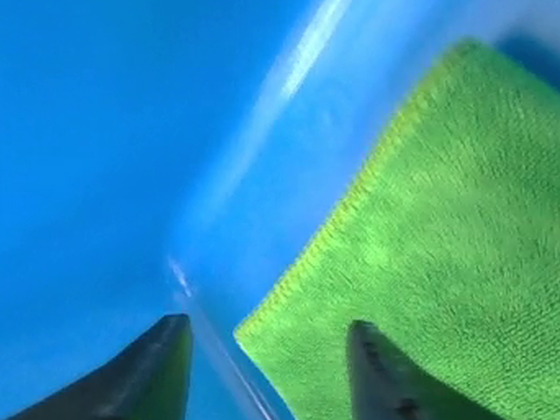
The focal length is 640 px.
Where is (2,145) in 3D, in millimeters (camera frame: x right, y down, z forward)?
(-76, -18, 175)

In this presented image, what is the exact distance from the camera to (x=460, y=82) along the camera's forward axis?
15.3 centimetres

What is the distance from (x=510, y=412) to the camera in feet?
0.538

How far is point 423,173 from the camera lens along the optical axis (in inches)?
6.58

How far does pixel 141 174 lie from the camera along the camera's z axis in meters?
0.224

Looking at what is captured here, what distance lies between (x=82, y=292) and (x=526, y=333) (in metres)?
0.175

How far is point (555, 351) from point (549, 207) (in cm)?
3.5

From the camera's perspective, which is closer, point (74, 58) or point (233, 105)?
point (74, 58)

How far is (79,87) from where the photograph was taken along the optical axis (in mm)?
174

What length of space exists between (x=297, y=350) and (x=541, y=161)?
0.350 ft

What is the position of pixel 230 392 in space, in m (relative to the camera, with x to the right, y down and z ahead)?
(-0.021, 0.078, 0.268)

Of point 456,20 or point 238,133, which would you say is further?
point 238,133

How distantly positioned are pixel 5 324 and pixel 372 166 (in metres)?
0.157

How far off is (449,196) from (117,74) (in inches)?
3.75

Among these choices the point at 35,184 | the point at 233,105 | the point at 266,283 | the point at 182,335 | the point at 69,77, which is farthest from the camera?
the point at 266,283

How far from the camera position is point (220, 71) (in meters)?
0.202

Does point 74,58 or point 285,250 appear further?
point 285,250

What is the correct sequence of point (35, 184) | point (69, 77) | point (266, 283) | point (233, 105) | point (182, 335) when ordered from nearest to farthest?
1. point (182, 335)
2. point (69, 77)
3. point (35, 184)
4. point (233, 105)
5. point (266, 283)

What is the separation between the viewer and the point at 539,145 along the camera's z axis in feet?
0.478

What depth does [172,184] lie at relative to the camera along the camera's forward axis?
0.240 metres

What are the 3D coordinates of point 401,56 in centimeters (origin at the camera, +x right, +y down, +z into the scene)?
(3.4, -4.3, 18.3)

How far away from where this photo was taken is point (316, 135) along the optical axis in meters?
0.211

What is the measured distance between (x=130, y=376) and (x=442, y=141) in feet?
0.319
